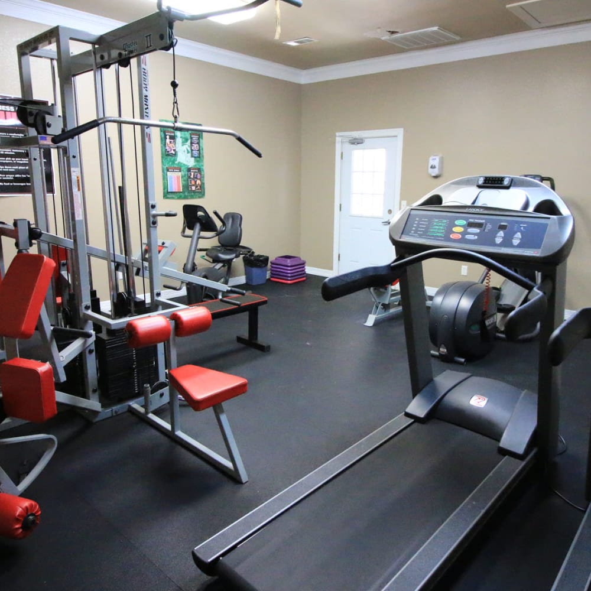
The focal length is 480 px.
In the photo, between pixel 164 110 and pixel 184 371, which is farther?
pixel 164 110

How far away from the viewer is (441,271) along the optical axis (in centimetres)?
564

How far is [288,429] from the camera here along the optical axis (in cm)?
275

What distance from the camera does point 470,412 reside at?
2303 millimetres

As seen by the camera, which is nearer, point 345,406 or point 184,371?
point 184,371

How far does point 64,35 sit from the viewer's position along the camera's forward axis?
2430mm

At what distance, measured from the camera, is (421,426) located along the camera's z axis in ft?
7.60

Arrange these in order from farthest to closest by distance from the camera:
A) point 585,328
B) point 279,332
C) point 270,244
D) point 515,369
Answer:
point 270,244, point 279,332, point 515,369, point 585,328

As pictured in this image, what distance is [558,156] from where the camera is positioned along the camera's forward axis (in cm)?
467

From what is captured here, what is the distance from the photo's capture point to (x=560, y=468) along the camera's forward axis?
2.34m

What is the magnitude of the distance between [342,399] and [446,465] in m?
1.18

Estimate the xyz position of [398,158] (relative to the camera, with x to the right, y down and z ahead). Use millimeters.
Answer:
(1249, -1667, 5840)

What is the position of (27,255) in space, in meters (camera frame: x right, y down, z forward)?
(-1.21, -0.18, 2.16)

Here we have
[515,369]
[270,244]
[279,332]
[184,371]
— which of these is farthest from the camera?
[270,244]

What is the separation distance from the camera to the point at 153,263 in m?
2.77

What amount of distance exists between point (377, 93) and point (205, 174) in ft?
7.65

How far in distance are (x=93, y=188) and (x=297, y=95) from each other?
10.9 ft

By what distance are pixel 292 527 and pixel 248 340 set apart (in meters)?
2.48

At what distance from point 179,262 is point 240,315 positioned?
1.19 m

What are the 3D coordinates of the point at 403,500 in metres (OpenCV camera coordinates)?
(0.41, 0.77, 1.80)

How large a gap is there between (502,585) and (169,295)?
15.0 ft

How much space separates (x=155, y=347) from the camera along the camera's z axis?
9.76 ft

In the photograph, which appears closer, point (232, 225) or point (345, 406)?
point (345, 406)
